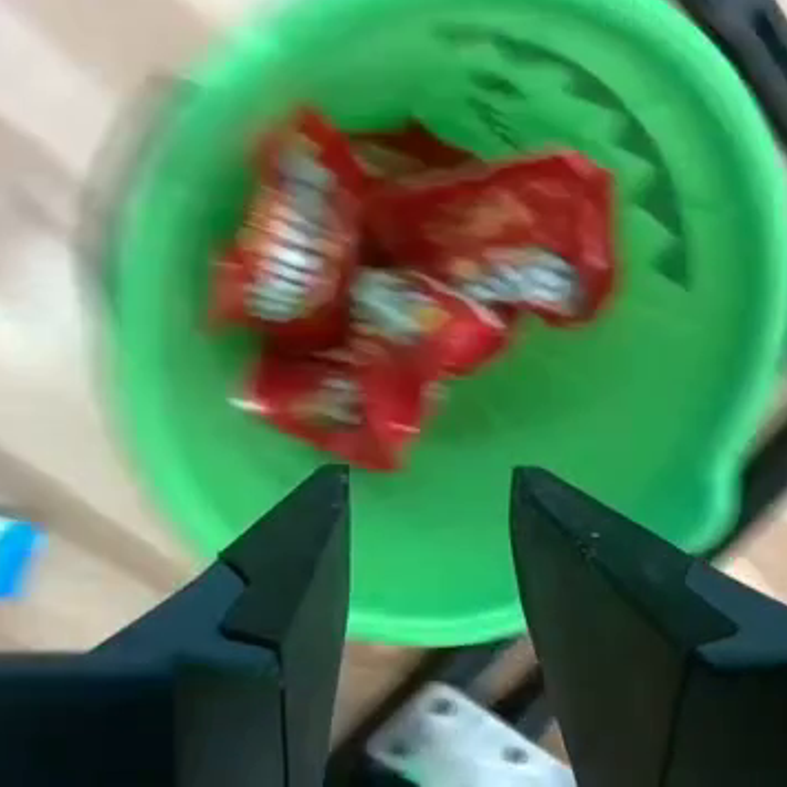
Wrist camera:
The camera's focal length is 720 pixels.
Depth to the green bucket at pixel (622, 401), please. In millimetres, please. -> About 226mm.
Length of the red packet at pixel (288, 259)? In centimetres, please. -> I'd put the red packet at pixel (288, 259) at 7cm.
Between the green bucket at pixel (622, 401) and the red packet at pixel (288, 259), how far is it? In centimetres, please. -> About 11cm, straight-line.
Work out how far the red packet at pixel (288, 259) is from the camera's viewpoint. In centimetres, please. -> Close to 21cm.
